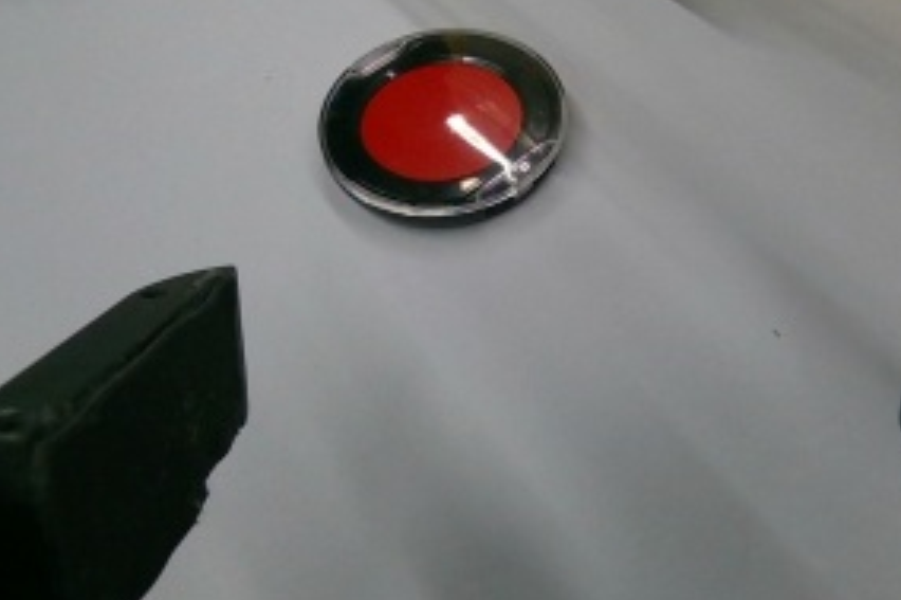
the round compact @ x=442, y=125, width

Width-wise, the round compact @ x=442, y=125 comes in at 6.1 centimeters.

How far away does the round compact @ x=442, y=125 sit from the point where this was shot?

The z-distance from the camera to the round compact @ x=442, y=125 is 17.1 centimeters.

